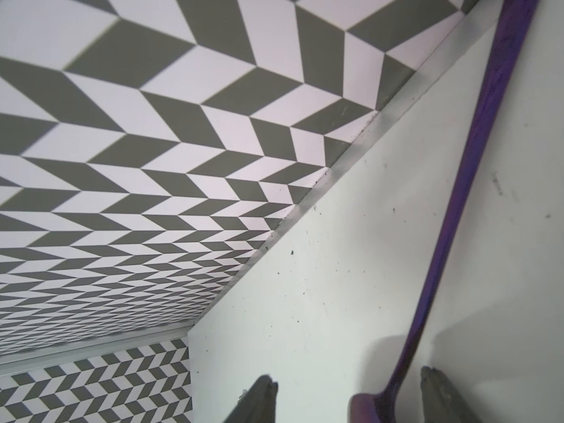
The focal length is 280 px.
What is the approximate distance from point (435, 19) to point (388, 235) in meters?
0.076

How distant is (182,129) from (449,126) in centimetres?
11.0

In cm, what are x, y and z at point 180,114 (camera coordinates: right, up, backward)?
(-4.0, 3.7, -12.3)

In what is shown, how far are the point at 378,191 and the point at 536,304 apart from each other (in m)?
0.074

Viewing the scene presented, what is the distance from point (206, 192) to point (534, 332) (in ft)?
0.556

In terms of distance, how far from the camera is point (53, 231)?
197 mm

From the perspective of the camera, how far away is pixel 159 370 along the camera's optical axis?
2.265 feet

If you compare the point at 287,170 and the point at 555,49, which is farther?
the point at 287,170

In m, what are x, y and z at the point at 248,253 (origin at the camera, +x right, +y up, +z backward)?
(-0.031, -0.041, -0.287)

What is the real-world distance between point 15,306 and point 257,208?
0.292 m

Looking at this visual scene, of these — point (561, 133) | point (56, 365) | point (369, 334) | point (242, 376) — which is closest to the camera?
point (561, 133)

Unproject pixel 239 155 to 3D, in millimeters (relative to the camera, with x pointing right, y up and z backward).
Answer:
(-21, 27, -153)

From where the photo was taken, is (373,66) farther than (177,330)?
No

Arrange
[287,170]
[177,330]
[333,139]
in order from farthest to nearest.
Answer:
[177,330]
[287,170]
[333,139]

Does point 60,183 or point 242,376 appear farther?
point 242,376

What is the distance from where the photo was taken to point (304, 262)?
0.602 feet

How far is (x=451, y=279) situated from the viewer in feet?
0.268

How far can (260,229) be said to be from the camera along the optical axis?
0.241m

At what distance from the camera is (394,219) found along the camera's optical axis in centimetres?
11.1

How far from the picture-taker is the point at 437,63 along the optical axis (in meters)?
0.101

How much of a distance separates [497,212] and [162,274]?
0.997 ft

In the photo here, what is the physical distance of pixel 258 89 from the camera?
0.380 feet

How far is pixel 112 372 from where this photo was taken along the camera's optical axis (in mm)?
650
